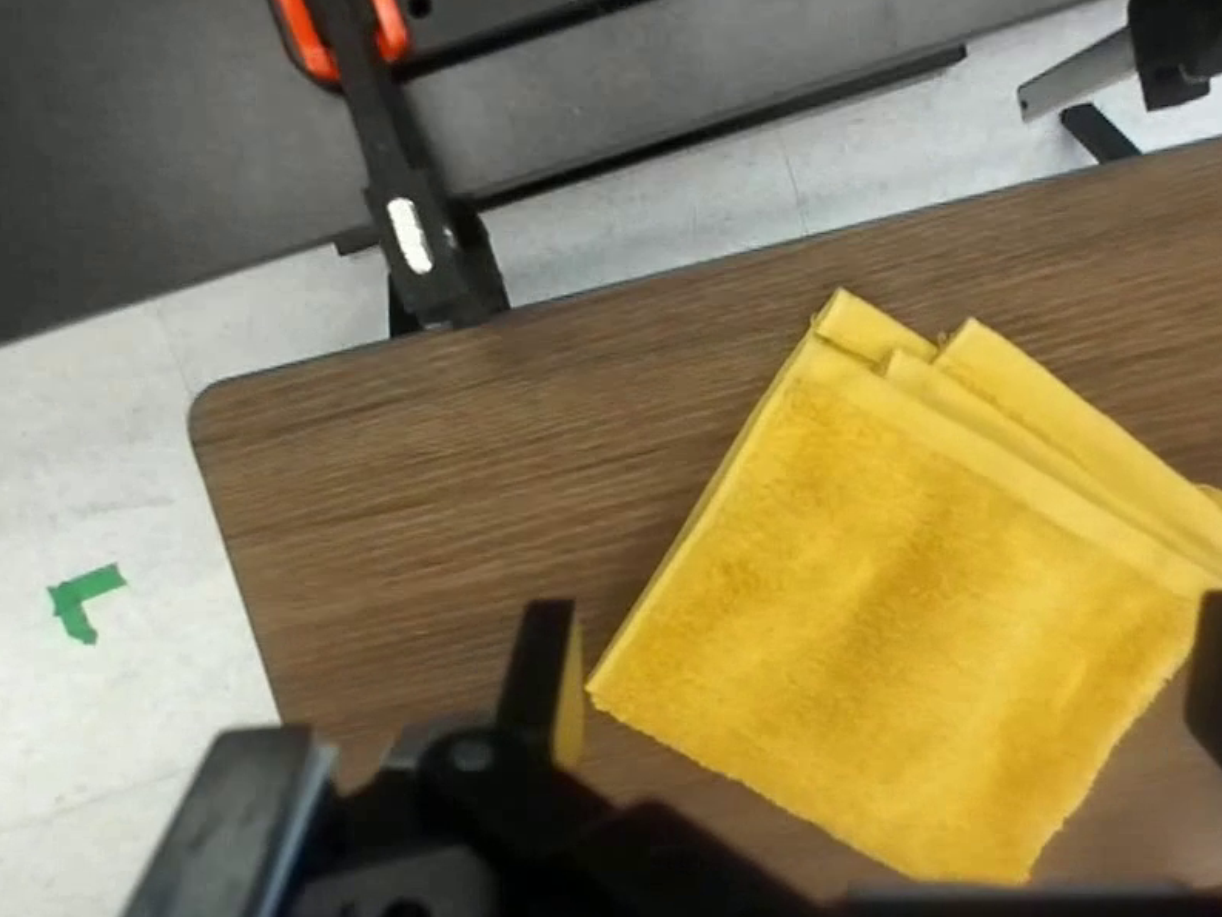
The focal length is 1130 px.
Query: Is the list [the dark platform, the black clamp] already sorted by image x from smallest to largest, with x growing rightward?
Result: yes
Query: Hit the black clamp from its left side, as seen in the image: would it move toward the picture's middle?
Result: yes
